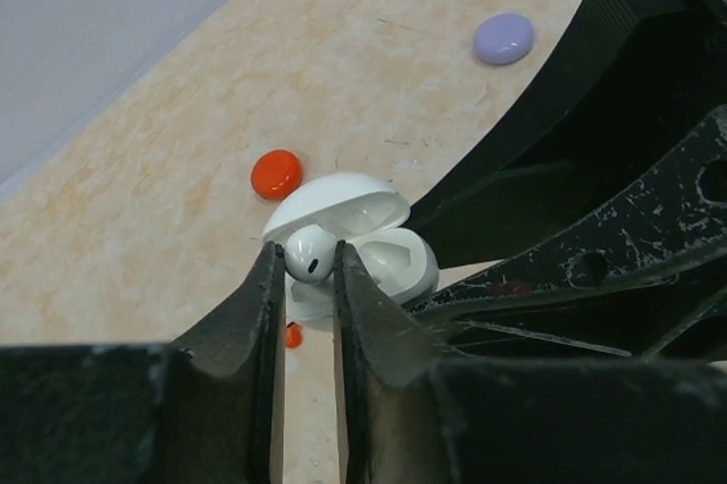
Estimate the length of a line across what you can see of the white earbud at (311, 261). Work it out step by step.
Physical size ≈ 1.6 cm
Endpoints: (311, 225), (311, 282)
Apparent size = 282 - 225 = 57 px
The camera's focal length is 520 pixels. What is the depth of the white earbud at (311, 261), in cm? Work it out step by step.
Distance from the camera = focal length · physical size / apparent size = 520 · 1.6 / 57 = 14.6 cm
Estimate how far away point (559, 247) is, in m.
0.120
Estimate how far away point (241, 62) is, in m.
0.606
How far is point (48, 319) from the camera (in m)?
0.522
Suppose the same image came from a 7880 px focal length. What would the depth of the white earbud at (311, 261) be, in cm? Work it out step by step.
Distance from the camera = focal length · physical size / apparent size = 7880 · 1.6 / 57 = 221.2 cm
